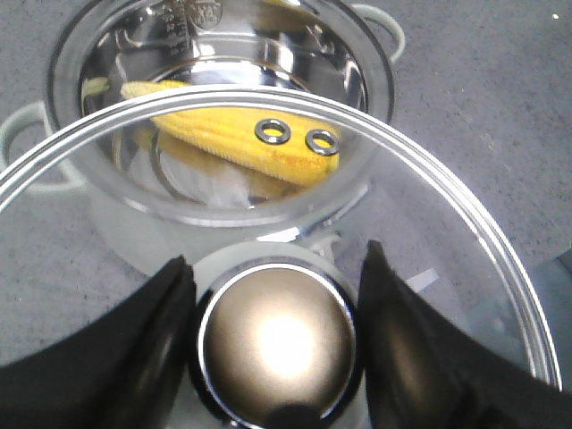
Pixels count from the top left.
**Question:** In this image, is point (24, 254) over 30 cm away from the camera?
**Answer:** Yes

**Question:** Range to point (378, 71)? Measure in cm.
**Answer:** 31.9 cm

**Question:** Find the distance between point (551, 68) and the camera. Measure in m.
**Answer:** 0.549 m

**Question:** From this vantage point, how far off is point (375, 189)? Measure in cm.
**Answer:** 43.2 cm

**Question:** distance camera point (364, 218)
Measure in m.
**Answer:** 0.415 m

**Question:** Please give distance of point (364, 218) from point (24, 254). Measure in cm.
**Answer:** 29.5 cm

